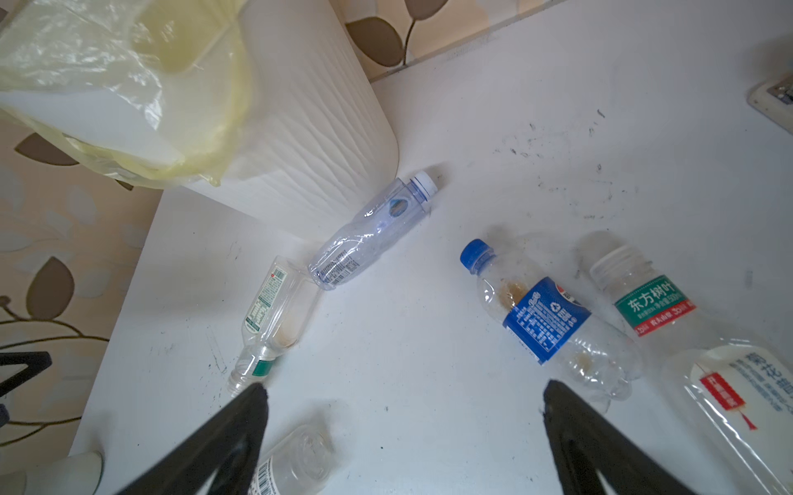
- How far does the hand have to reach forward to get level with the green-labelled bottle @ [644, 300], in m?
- About 0.10 metres along the axis.
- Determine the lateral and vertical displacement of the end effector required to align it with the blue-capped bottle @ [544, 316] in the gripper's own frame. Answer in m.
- The in-plane displacement from the gripper axis to the blue-capped bottle @ [544, 316] amounts to 0.11 metres right and 0.06 metres down.
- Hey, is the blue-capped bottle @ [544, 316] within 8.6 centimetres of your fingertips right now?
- no
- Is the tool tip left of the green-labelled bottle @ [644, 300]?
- yes
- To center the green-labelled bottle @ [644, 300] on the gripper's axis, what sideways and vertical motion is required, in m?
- The gripper should go 0.18 metres right and 0.04 metres down.
